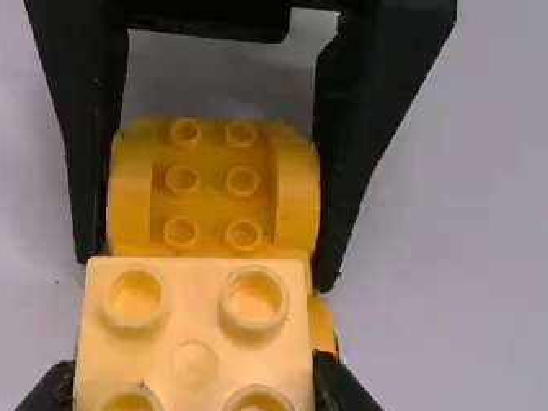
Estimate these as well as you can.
The light yellow block near <193, 353> is how far from the spot at pixel <261, 175>?
[a] 7.6 cm
[b] 12.4 cm
-> a
Give the depth of the light yellow block near <193, 353> relative to the camera.
[a] 29.9 cm
[b] 16.3 cm
[c] 8.9 cm
[d] 4.9 cm
-> c
What's the z-distance of the spot at pixel <185, 268> from the camera?
[a] 9.4 cm
[b] 13.4 cm
-> a
How much distance separates the camera from the spot at pixel <178, 216>?
[a] 24.8 cm
[b] 15.6 cm
[c] 9.8 cm
-> b
depth of the spot at pixel <261, 175>
[a] 7.6 cm
[b] 15.9 cm
[c] 3.6 cm
[d] 33.5 cm
-> b
Say the depth of the spot at pixel <304, 51>.
[a] 23.5 cm
[b] 16.4 cm
[c] 11.5 cm
-> a
How far is the spot at pixel <185, 268> located from the spot at pixel <178, 216>?
[a] 9.0 cm
[b] 6.3 cm
-> b
I'd like the distance from the camera to the spot at pixel <261, 108>.
[a] 22.0 cm
[b] 12.5 cm
[c] 7.1 cm
-> a
